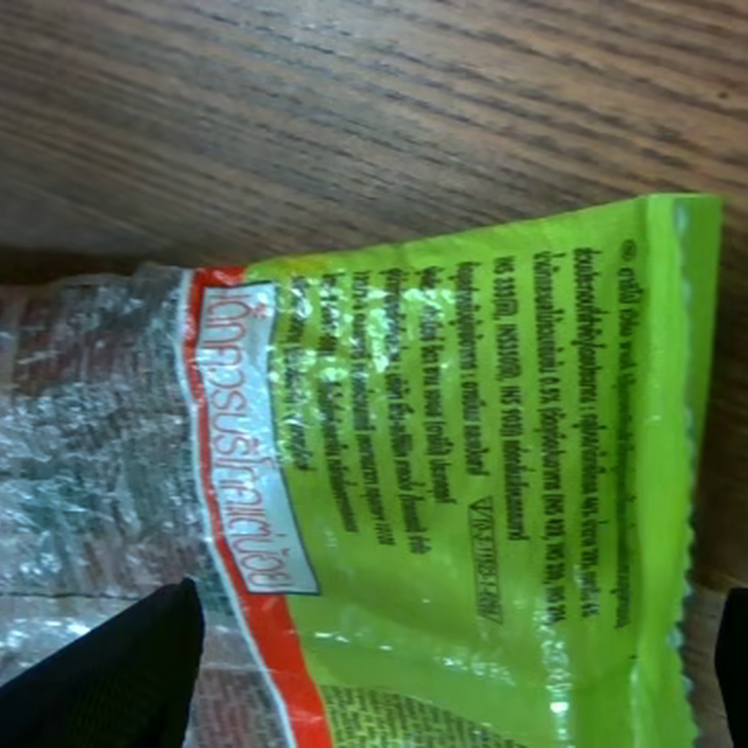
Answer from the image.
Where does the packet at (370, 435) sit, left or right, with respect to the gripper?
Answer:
left
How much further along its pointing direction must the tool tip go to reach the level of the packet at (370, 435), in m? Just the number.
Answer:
0.006
